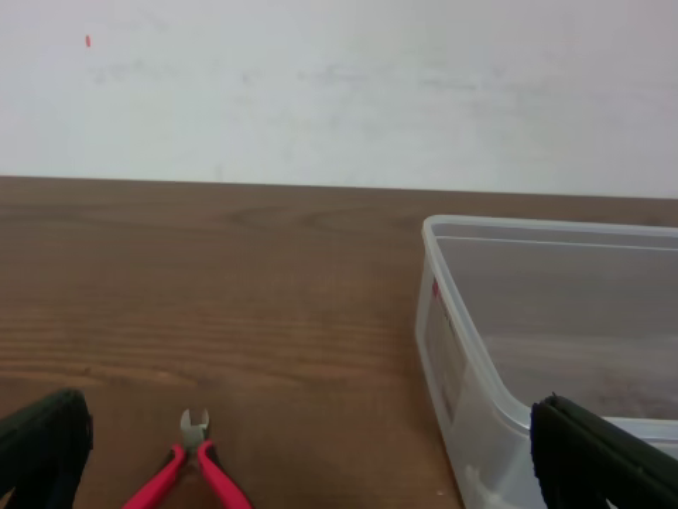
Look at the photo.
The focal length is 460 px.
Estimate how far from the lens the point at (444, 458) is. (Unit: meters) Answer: 0.282 m
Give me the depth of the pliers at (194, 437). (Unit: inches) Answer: 10.7 in
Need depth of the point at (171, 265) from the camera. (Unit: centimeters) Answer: 42.6 cm
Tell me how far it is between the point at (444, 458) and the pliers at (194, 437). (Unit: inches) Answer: 6.0 in
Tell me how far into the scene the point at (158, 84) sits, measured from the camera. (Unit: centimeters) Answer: 52.0 cm
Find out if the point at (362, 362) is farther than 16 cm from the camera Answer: Yes
